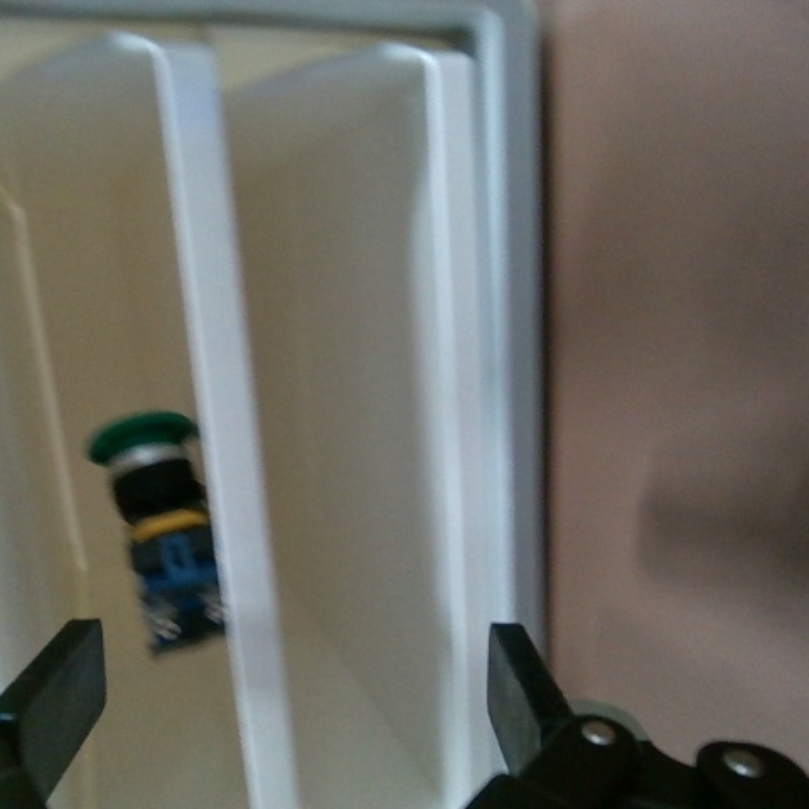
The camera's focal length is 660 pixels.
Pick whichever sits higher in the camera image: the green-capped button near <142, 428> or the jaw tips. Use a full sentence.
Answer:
The green-capped button near <142, 428> is higher in the camera image.
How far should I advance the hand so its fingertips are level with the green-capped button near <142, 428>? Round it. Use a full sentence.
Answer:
To be level with the green-capped button near <142, 428>, the gripper must still advance 6 cm.
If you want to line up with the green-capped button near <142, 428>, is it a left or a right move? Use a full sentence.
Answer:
With respect to the fingers, the green-capped button near <142, 428> is located on the left.
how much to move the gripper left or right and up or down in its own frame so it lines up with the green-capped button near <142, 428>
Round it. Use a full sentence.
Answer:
The in-plane displacement from the gripper axis to the green-capped button near <142, 428> amounts to 6 cm left and 5 cm up.
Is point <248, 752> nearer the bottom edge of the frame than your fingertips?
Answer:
Yes.
